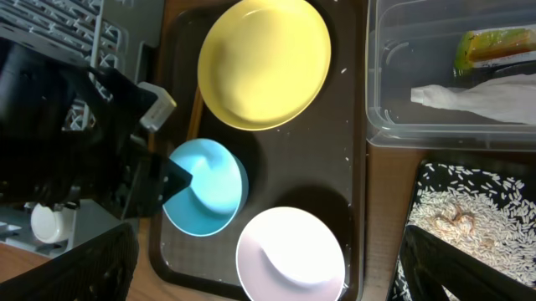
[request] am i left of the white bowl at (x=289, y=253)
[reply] yes
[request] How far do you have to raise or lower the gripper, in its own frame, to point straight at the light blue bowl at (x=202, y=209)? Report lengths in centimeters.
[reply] Move 16.2 cm down.
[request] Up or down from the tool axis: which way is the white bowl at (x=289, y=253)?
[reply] Move down.
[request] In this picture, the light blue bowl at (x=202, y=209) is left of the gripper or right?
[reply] I'd say left.
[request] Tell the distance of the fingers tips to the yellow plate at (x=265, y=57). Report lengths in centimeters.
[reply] I'd put it at 31.5 cm.
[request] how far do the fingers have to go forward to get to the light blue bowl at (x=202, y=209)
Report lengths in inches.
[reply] Roughly 9.3 in ahead of the tips.
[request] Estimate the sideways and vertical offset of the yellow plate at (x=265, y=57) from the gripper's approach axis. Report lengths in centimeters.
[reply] It's 0.3 cm left and 3.2 cm up.
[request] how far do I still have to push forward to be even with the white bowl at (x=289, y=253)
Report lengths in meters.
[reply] Around 0.171 m forward.
